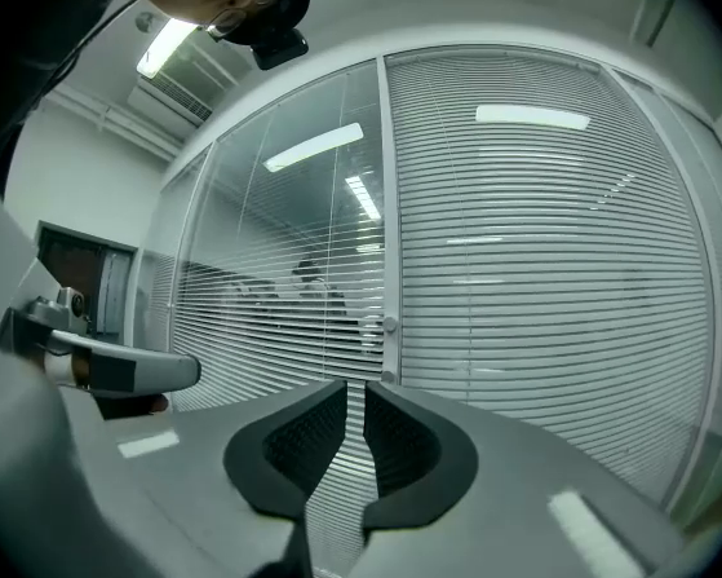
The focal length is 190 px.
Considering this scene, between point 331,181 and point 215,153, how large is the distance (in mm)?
994

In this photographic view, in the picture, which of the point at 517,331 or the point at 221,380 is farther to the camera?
the point at 221,380

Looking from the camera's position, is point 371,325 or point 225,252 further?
point 225,252

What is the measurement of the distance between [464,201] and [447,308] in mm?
240

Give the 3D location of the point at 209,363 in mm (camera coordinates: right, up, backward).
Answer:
(-560, -275, -588)

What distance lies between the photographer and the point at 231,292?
59.0 cm

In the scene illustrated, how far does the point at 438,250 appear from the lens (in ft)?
1.27

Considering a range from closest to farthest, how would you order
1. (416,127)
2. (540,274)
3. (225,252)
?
(540,274) → (416,127) → (225,252)

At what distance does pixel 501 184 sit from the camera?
1.157 feet

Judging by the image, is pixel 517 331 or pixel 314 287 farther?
pixel 314 287

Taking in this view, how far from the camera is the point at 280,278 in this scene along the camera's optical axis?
525 millimetres

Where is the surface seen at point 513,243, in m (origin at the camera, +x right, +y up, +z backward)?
(0.310, 0.094, -0.334)

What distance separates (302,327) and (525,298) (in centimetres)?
50.3

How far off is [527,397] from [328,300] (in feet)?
1.57

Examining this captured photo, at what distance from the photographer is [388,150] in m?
0.44

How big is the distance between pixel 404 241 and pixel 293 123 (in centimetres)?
71.6

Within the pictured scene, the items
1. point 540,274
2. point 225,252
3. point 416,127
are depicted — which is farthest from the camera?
point 225,252

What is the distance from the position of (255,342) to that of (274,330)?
87 mm

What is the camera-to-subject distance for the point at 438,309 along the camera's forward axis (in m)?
0.37

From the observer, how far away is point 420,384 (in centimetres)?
35.9

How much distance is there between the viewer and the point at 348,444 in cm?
37.4

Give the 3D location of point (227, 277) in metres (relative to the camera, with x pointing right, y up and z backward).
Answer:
(-0.467, 0.043, -0.608)

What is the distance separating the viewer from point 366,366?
407 millimetres
